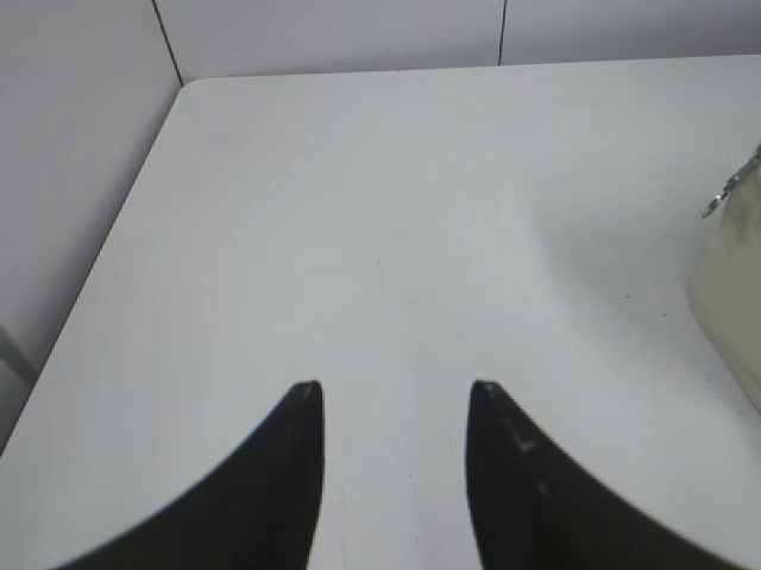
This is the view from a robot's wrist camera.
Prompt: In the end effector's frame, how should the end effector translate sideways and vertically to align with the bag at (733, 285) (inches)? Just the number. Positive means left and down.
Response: -8.3, 2.6

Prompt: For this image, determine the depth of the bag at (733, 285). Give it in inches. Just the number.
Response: 14.2

